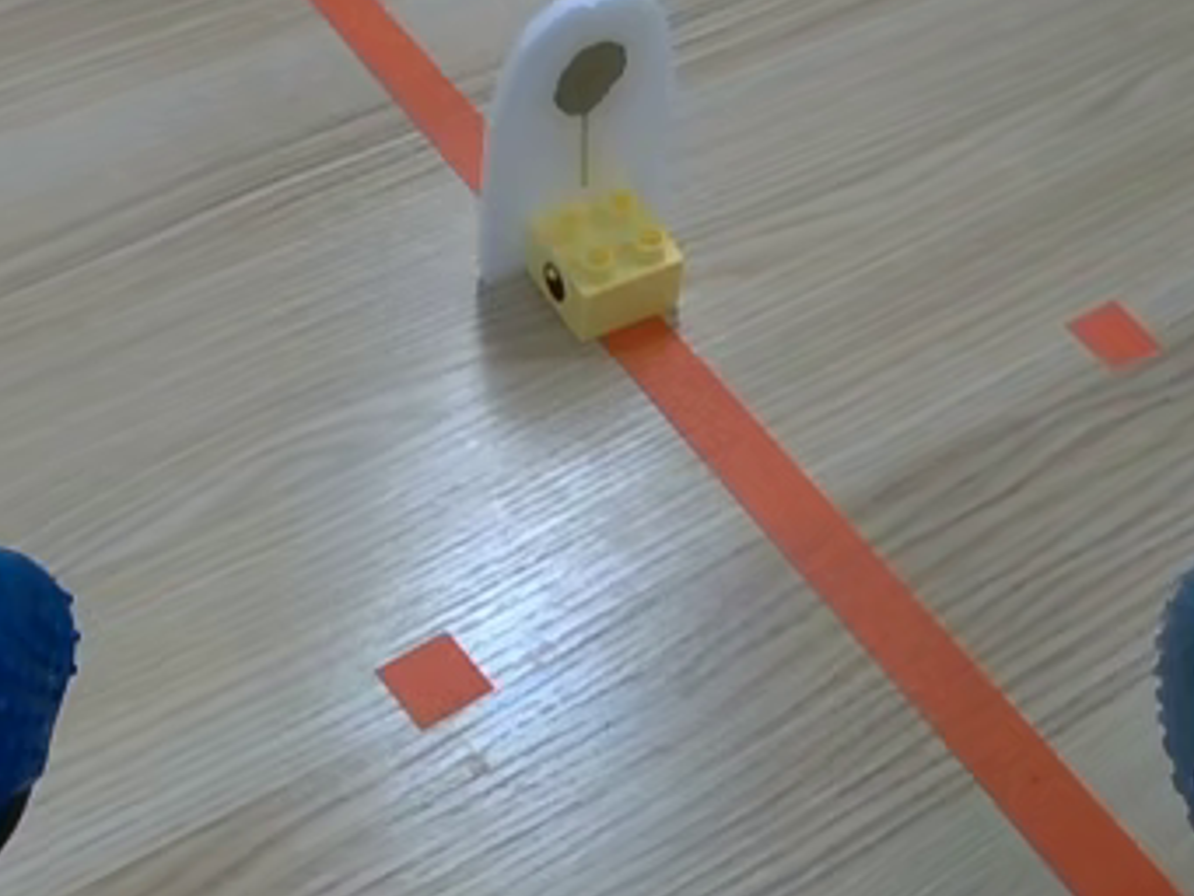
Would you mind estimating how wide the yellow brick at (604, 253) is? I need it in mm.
39
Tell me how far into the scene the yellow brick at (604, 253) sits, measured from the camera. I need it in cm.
37
